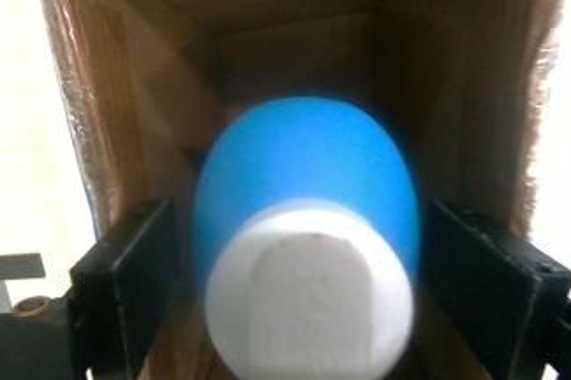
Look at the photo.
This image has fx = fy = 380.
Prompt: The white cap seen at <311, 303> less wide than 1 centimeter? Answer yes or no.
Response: no

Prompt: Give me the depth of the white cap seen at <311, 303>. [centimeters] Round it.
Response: 5 centimeters from the camera.

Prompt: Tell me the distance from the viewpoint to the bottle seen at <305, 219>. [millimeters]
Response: Depth: 54 millimeters.

